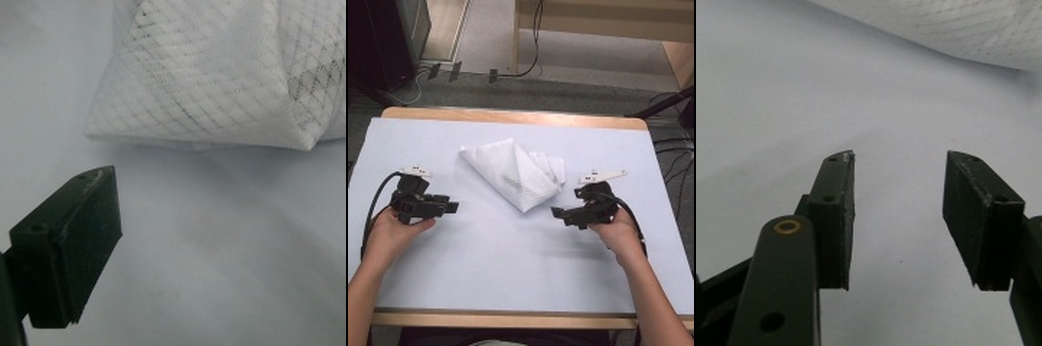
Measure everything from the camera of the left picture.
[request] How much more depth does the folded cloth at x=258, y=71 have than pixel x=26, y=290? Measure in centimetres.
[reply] 4.1
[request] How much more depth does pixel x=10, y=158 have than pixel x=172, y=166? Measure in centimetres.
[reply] 3.2
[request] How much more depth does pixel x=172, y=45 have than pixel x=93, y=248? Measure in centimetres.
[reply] 5.6
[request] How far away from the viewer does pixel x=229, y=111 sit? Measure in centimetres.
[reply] 12.0
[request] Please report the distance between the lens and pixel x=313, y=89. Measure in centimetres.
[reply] 12.5
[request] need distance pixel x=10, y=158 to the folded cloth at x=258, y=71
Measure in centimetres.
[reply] 15.6
